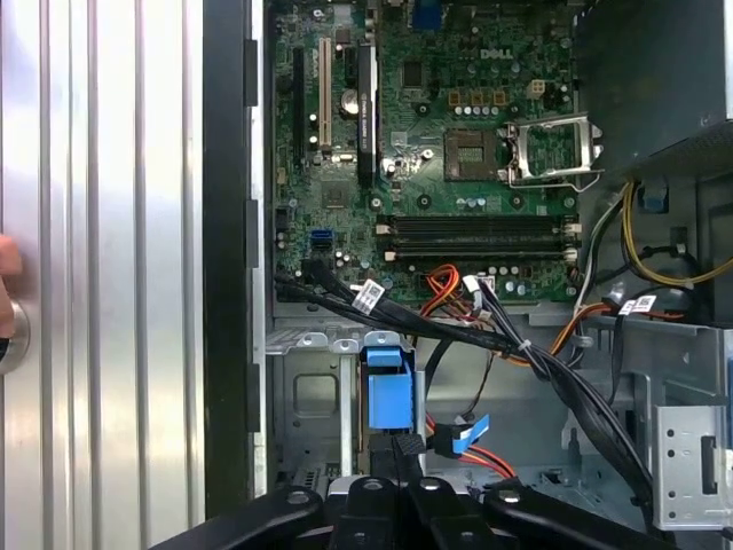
front-most of the point at <533, 259>, the point at <531, 521> - the point at <531, 521>
front-most of the point at <274, 385>, the point at <725, 132> - the point at <725, 132>
the point at <103, 289> z-depth - 14.8 inches
